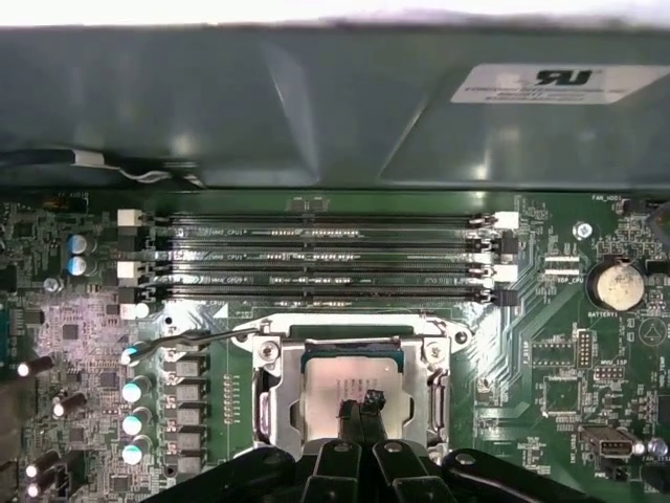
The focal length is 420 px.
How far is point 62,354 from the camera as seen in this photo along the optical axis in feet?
0.593

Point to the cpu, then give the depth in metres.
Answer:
(332, 372), 0.173 metres

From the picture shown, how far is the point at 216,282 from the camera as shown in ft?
0.587

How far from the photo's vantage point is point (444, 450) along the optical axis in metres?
0.176

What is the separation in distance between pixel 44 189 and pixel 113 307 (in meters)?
0.057

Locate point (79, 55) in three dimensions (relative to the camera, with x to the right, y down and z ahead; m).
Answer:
(-0.040, -0.032, 0.065)

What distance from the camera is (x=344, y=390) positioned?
0.567 feet

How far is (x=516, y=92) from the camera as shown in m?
0.072

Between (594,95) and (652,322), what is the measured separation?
155 millimetres

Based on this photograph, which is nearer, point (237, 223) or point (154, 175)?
point (154, 175)

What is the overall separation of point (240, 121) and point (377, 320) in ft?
0.361

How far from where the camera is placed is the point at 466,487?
102mm

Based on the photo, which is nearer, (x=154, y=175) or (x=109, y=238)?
(x=154, y=175)

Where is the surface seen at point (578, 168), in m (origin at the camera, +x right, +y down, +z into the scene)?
(0.085, -0.031, 0.143)

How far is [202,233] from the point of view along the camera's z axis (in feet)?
0.583

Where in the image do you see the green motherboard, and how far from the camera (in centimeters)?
(565, 356), 18.1 centimeters

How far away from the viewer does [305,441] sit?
17.1cm

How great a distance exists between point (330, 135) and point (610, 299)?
0.481 ft

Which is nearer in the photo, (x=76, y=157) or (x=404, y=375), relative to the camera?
(x=76, y=157)
